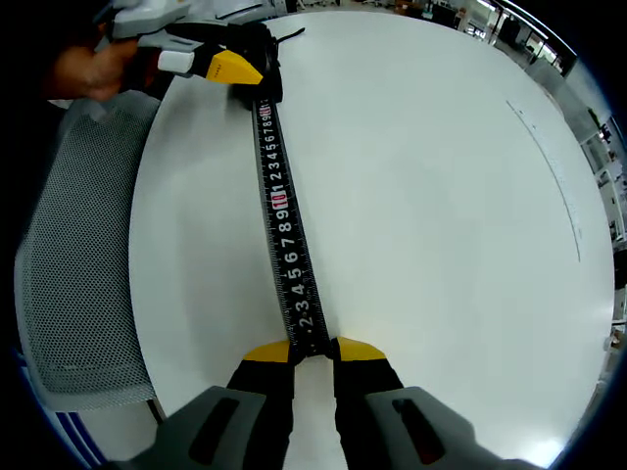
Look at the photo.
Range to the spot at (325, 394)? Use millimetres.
117 millimetres
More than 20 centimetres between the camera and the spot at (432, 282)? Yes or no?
No
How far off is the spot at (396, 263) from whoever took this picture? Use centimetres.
13.5 centimetres
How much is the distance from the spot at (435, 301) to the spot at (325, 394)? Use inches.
4.0 inches
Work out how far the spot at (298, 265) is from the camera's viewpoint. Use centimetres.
12.1 centimetres
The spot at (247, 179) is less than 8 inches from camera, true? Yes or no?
Yes
